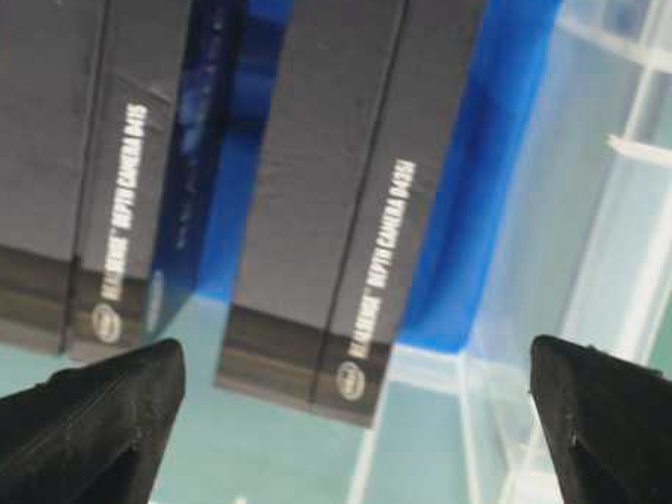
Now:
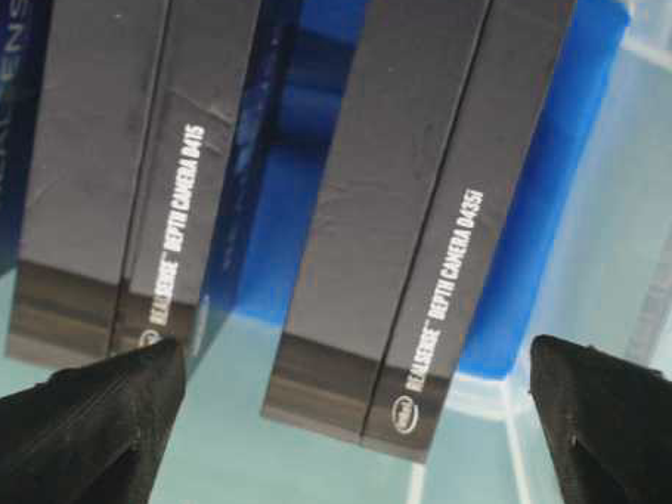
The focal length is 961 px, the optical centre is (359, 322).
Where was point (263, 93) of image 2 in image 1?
[209, 77]
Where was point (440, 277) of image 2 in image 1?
[377, 245]
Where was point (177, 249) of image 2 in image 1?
[126, 225]
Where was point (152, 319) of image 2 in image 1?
[105, 295]
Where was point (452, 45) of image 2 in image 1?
[379, 21]
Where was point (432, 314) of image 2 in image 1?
[370, 281]
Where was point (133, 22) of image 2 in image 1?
[75, 8]
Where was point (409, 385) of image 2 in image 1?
[352, 351]
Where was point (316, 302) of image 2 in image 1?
[260, 273]
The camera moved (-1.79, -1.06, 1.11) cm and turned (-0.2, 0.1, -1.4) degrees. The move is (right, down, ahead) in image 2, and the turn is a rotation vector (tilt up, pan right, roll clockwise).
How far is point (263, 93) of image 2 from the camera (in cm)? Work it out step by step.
Same point in image 1: (209, 77)
Lens distortion: small
Without the rotation = (209, 77) rotated by (0.2, -0.1, 1.4) degrees = (213, 70)
Disparity in x = 213 - 263 = -50 px
Pixels from centre = 213 - 359 = -146 px
Depth = (focal length * move right - pixels from centre * move ahead) / disparity = (961 * (-1.79) - (-146) * 1.11) / (-50) = (-1720.19 - (-162.06)) / (-50) = -1558.13 / (-50) = 31.2 cm
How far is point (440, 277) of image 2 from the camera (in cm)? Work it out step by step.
Same point in image 1: (377, 245)
Lens distortion: small
Without the rotation = (377, 245) rotated by (0.2, -0.1, 1.4) degrees = (377, 242)
Disparity in x = 377 - 440 = -63 px
Pixels from centre = 377 - 359 = 18 px
Depth = (focal length * move right - pixels from centre * move ahead) / disparity = (961 * (-1.79) - 18 * 1.11) / (-63) = (-1720.19 - 19.98) / (-63) = -1740.17 / (-63) = 27.6 cm
